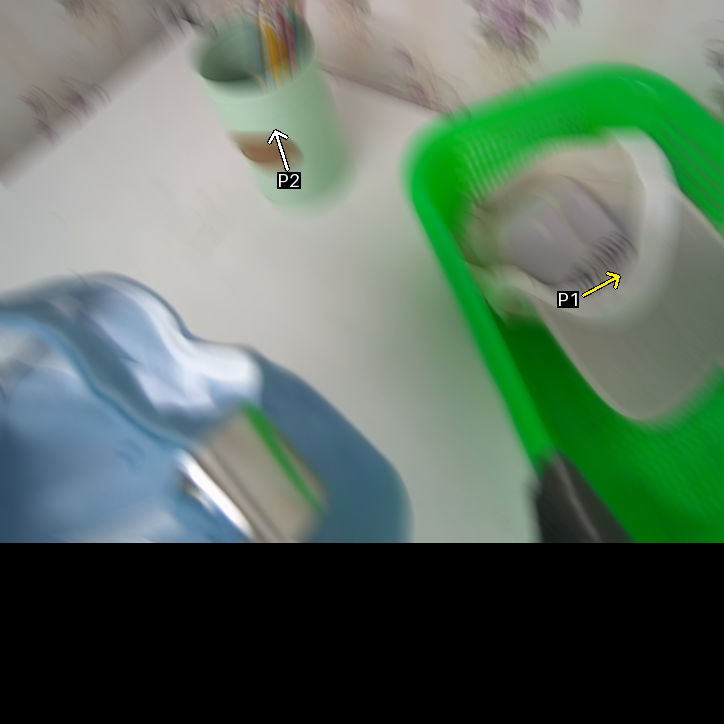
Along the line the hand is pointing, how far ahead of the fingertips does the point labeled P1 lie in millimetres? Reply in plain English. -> Estimated 258mm.
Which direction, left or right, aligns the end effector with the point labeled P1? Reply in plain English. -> Right.
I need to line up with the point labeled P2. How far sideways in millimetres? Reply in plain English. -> Best guess: 125mm left.
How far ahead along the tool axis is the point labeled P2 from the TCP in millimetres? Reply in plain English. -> 323mm or so.
